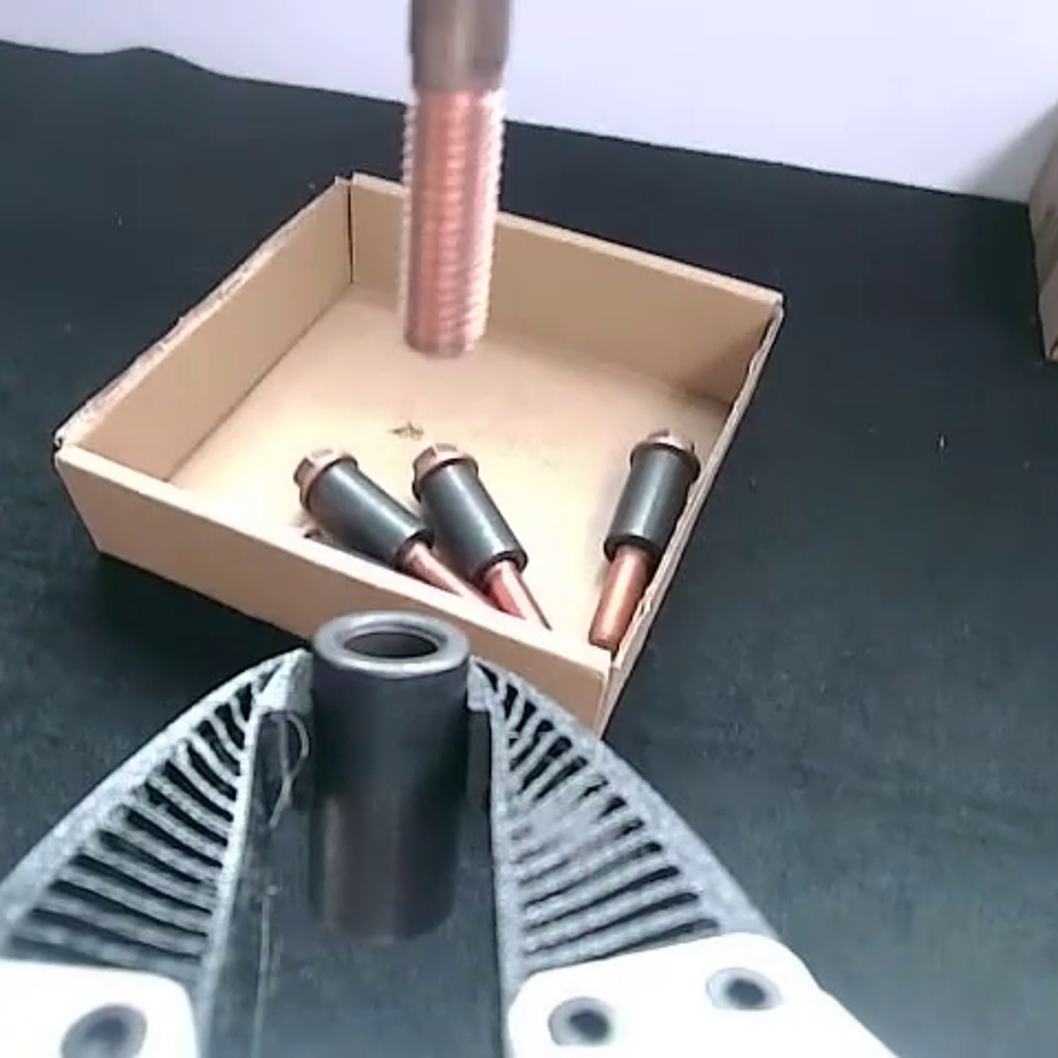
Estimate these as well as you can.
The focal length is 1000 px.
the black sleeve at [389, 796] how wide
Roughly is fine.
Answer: 2 centimetres
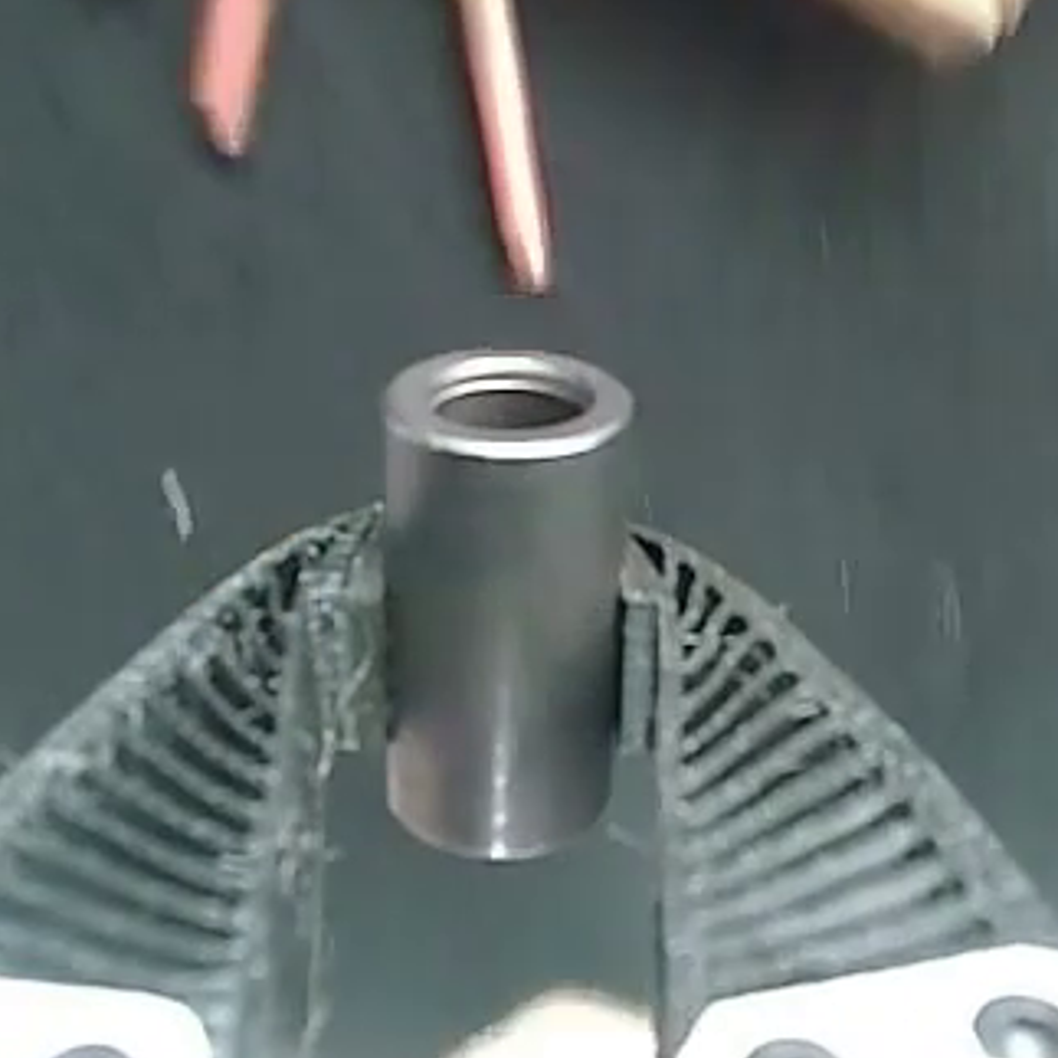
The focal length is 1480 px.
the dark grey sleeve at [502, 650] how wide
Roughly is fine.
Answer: 2 centimetres
